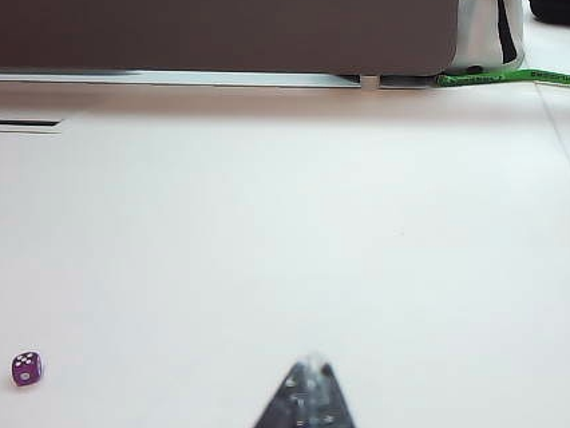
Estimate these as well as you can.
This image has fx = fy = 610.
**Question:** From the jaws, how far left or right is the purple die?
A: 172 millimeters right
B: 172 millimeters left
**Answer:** B

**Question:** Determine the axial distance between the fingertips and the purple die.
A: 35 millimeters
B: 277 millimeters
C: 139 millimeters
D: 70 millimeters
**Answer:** C

